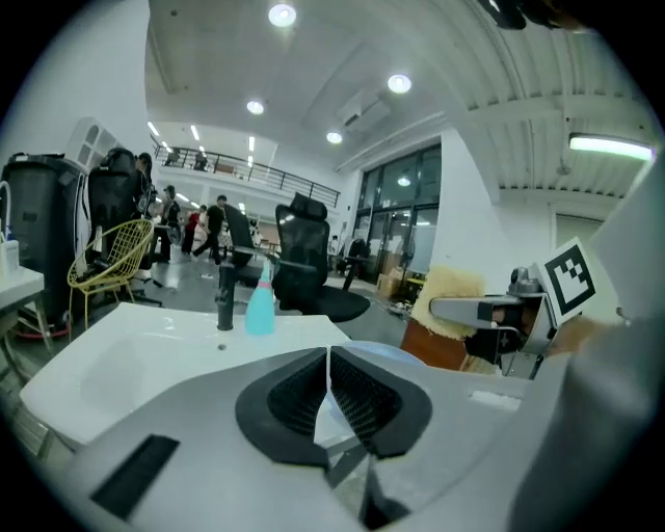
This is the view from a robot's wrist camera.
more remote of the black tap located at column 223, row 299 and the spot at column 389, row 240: spot at column 389, row 240
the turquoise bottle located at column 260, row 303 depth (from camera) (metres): 0.39
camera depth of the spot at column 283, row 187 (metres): 5.26
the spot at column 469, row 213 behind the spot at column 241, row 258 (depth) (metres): 1.24
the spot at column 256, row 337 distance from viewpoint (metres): 0.38
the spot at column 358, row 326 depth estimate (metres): 1.66
